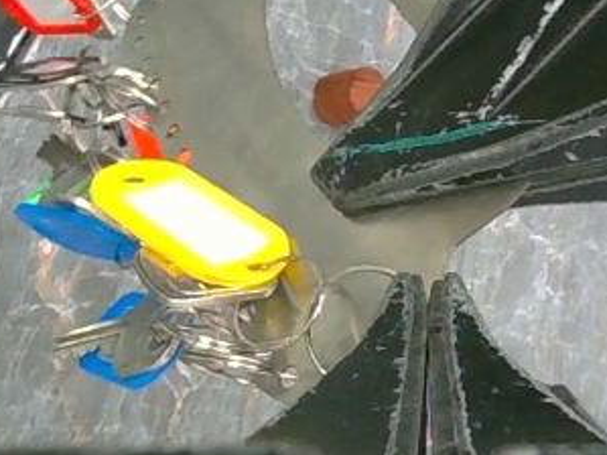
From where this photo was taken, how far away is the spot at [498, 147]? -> roughly 149 millimeters
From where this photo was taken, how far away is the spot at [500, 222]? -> roughly 559 millimeters
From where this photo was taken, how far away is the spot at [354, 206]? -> roughly 172 millimeters
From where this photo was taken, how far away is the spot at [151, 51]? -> roughly 231 millimeters
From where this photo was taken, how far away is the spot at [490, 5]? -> roughly 166 millimeters
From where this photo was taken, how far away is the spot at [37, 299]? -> roughly 379 millimeters
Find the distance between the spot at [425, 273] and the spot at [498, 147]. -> roughly 28 millimeters
